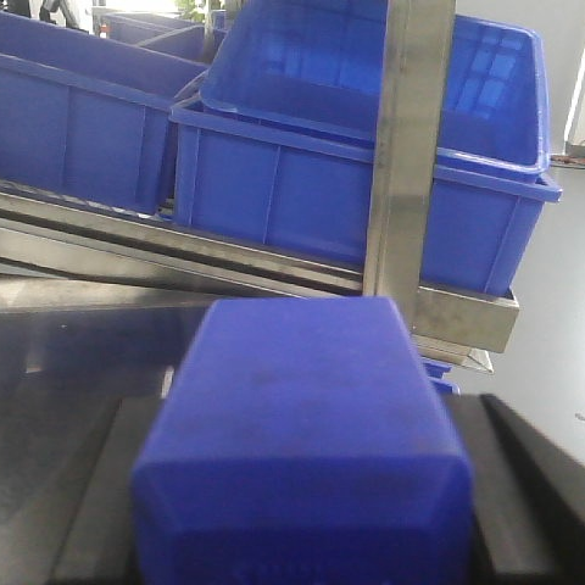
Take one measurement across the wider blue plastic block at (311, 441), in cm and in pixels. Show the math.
True size ≈ 3.9 cm
Opposite edges: (146, 441), (460, 441)
Size in the image = 460 - 146 = 314 px
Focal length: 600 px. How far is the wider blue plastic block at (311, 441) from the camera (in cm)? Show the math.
Distance from the camera = focal length × true size / size in the image = 600 × 3.9 / 314 = 7.5 cm
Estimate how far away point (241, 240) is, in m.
0.766
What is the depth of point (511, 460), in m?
0.092
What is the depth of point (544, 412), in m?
1.696
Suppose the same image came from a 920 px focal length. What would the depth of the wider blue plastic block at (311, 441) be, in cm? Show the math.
Distance from the camera = focal length × true size / size in the image = 920 × 3.9 / 314 = 11.4 cm
